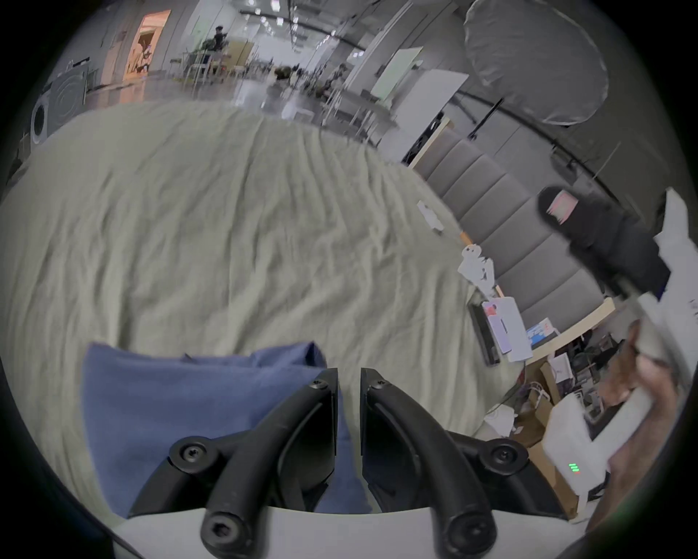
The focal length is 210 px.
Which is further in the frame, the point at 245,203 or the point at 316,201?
the point at 316,201

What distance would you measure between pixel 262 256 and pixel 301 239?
0.239ft

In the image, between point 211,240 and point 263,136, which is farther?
point 263,136

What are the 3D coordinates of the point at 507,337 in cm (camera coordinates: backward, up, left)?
(-48.5, -17.0, -47.1)

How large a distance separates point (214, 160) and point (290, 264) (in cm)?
29.0

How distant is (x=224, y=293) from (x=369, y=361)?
18.9 cm

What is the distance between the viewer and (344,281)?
304mm

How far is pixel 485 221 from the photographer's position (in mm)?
728

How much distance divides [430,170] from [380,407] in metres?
1.179

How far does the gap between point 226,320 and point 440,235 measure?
2.116ft

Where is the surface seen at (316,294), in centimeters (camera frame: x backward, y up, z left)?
(-26.5, -1.8, 4.2)

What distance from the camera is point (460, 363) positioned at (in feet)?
1.077

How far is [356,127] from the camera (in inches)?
149.47

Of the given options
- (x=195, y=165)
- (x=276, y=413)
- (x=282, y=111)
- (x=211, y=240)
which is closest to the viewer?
(x=276, y=413)

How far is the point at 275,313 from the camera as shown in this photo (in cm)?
22.1

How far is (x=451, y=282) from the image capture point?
48.0 centimetres

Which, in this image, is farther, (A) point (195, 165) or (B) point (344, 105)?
(B) point (344, 105)

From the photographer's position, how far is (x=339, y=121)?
358.0cm

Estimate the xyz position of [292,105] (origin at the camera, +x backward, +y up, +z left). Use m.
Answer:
(-3.026, 3.451, 1.128)

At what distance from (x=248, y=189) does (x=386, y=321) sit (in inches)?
12.56

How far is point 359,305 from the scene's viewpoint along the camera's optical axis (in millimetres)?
291

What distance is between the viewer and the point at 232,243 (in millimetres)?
239

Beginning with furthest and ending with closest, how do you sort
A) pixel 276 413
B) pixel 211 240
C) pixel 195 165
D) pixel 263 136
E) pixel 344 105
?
pixel 344 105 → pixel 263 136 → pixel 195 165 → pixel 211 240 → pixel 276 413
